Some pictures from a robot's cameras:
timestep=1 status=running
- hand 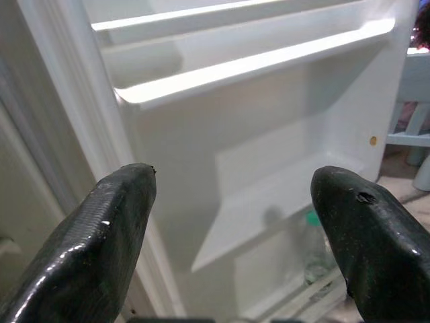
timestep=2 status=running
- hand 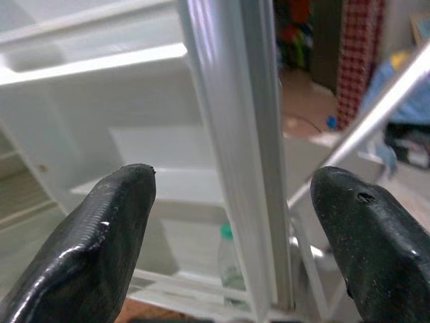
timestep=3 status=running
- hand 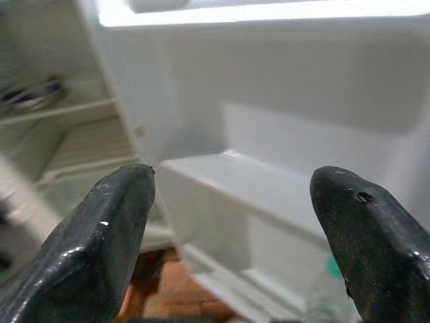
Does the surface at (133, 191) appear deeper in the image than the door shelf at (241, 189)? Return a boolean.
false
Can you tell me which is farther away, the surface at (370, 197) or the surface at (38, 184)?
surface at (38, 184)
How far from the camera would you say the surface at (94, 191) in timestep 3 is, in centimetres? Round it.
7
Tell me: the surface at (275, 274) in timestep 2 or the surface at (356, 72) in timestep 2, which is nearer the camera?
surface at (275, 274) in timestep 2
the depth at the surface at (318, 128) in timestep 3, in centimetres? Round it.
28
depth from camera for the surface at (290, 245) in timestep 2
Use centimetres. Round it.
55
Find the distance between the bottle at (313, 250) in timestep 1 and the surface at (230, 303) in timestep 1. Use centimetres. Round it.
20
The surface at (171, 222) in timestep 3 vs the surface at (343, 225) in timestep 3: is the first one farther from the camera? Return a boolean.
true
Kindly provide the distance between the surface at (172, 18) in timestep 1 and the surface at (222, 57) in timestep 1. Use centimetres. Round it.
12
